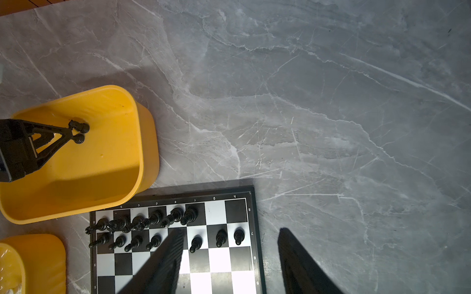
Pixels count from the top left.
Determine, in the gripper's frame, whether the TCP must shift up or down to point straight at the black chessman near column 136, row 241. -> You'd move down.
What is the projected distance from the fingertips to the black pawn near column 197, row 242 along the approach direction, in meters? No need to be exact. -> 0.10 m from the fingertips.
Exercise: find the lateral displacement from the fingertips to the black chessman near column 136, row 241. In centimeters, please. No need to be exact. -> Something like 14 cm to the left.
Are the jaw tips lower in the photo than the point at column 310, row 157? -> Yes.
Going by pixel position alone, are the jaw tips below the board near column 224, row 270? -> No.
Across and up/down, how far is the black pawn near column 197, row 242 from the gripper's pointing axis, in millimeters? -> You'd move 47 mm to the left and 148 mm down.
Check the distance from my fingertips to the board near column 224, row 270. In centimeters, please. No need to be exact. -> roughly 20 cm
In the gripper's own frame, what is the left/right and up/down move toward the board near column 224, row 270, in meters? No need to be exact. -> The sideways and vertical offset from the gripper's axis to the board near column 224, row 270 is 0.01 m to the left and 0.18 m down.
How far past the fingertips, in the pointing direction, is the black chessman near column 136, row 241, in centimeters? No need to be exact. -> 11 cm or so.
